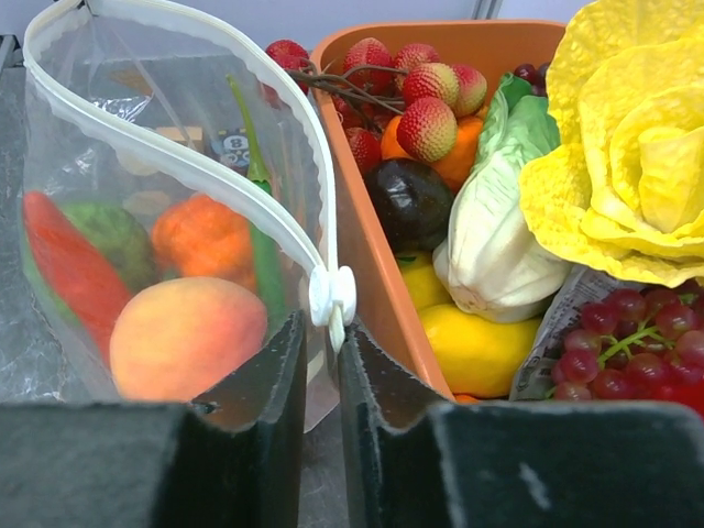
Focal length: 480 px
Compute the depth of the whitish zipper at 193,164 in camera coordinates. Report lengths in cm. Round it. 13 cm.
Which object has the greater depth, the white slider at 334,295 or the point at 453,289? The point at 453,289.
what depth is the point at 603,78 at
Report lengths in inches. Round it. 9 in.
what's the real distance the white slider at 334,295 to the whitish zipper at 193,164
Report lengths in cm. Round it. 5 cm.
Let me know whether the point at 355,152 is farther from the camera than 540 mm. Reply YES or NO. NO.
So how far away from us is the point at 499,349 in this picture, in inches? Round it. 11 in.
